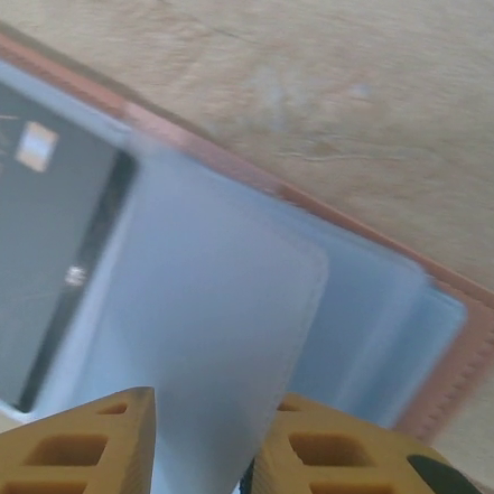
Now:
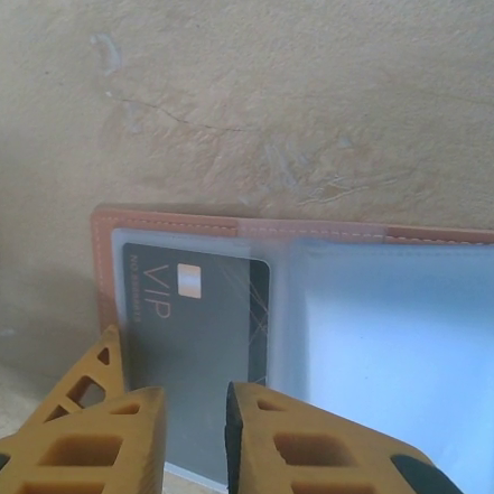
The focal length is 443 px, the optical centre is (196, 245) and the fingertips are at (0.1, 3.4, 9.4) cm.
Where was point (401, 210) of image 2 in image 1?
[399, 196]
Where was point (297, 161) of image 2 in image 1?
[293, 99]
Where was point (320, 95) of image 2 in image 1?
[350, 21]
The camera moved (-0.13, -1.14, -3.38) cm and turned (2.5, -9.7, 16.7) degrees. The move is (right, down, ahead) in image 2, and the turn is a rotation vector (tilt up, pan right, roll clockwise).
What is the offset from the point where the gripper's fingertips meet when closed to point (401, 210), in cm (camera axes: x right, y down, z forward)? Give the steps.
Match in image 1: (399, 196)
Lens distortion: small
With the camera's turn undone = (399, 196) rotated by (-2.5, 9.7, -16.7) degrees = (472, 139)
Parallax in x = 472 - 401 = 71 px
Pixels from centre = 472 - 196 = 276 px
Depth = (focal length × move right - pixels from centre × move ahead) / parallax = (443 × (-0.13) - 276 × (-3.38)) / 71 = (-57.59 - (-932.88)) / 71 = 875.29 / 71 = 12.3 cm
Right of the camera = (x - centre x) × depth / focal length = (401 - 196) × 12.3 / 443 = 5.7 cm
Down from the camera = (y - centre y) × depth / focal length = (210 - 245) × 12.3 / 443 = -1.0 cm
Offset = (right, down, depth) - fingertips = (5.7, -1.0, 12.3) - (0.1, 3.4, 9.4) = (5.6, -4.4, 2.9) cm
Between the fingers? no
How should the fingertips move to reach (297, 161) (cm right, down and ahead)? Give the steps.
Match in image 1: (293, 99)
Lens distortion: small
With the camera's turn undone = (293, 99) rotated by (-2.5, 9.7, -16.7) degrees = (326, 81)
Parallax in y = 81 - 161 = -80 px
Pixels from centre = 81 - 245 = -164 px
Depth = (focal length × move down - pixels from centre × move ahead) / parallax = (443 × (-1.14) - (-164) × (-3.38)) / (-80) = (-505.02 - 554.32) / (-80) = -1059.34 / (-80) = 13.2 cm
Right of the camera = (x - centre x) × depth / focal length = (297 - 196) × 13.2 / 443 = 3.0 cm
Down from the camera = (y - centre y) × depth / focal length = (161 - 245) × 13.2 / 443 = -2.5 cm
Offset = (right, down, depth) - fingertips = (3.0, -2.5, 13.2) - (0.1, 3.4, 9.4) = (2.9, -5.9, 3.8) cm
Between the fingers? no
